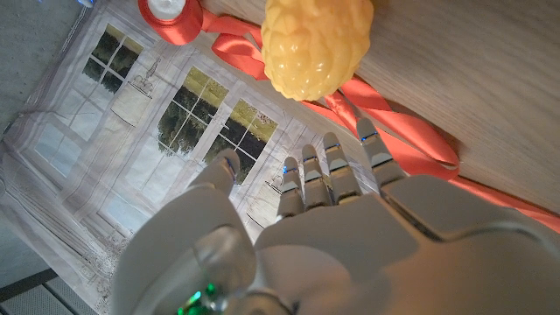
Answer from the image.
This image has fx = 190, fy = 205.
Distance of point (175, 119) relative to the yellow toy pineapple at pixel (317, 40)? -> 24.9 inches
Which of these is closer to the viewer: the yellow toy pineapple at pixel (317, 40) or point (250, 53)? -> the yellow toy pineapple at pixel (317, 40)
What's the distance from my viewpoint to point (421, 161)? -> 11.1 inches
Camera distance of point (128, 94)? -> 26.4 inches
